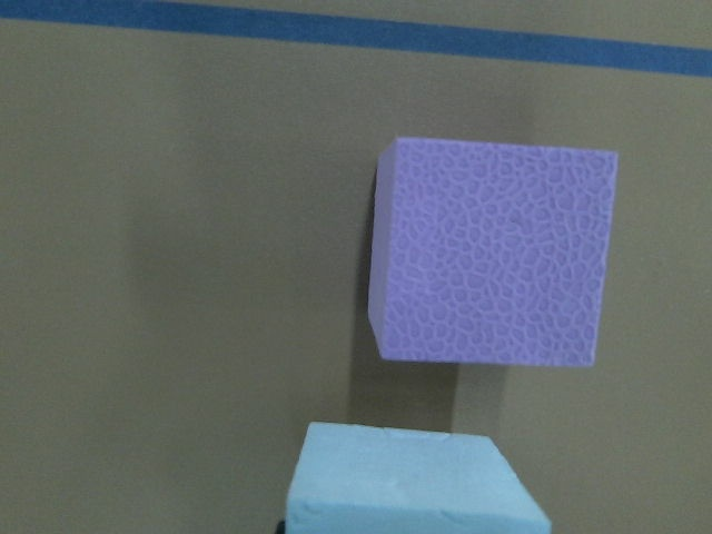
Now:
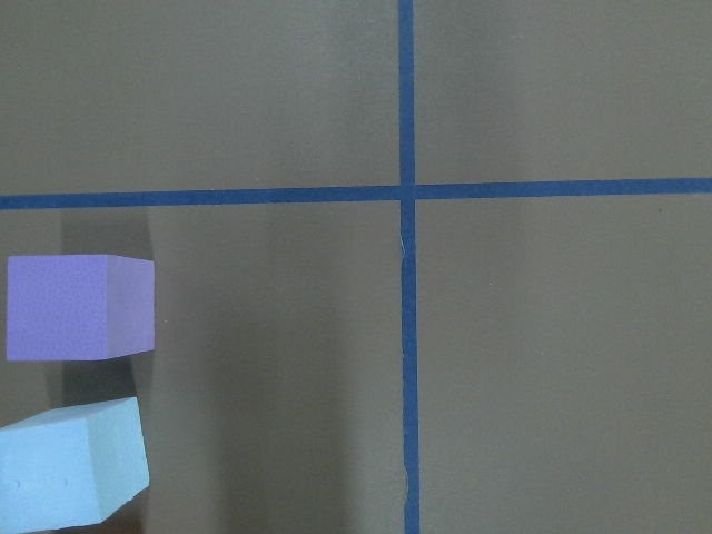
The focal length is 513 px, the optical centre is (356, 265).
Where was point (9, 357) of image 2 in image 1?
[391, 352]
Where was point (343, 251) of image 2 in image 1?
out of view
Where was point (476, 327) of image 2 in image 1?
out of view
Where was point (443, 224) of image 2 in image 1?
out of view
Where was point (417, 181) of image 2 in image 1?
out of view
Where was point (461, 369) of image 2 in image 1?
out of view
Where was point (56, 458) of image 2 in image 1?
out of view
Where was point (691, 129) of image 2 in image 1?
out of view
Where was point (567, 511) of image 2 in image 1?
out of view
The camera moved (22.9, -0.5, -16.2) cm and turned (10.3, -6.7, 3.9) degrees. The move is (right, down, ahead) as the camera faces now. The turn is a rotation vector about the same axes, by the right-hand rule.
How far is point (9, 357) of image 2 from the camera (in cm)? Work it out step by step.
In image 1: (391, 352)
Lens distortion: small
With the camera's turn undone = (391, 352) rotated by (-10.3, 6.7, -3.9) degrees = (465, 448)
Parallax in x = 465 − 9 = 456 px
Pixels from centre = 465 − 356 = 109 px
Depth = (focal length × move right − pixels from centre × move ahead) / parallax = (513 × 22.9 − 109 × (-16.2)) / 456 = (11747.7 − (-1765.8)) / 456 = 13513.5 / 456 = 29.6 cm
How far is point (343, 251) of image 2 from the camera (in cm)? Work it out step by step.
In image 1: out of view, so can't triangulate
Estimated depth ≈ 34.7 cm
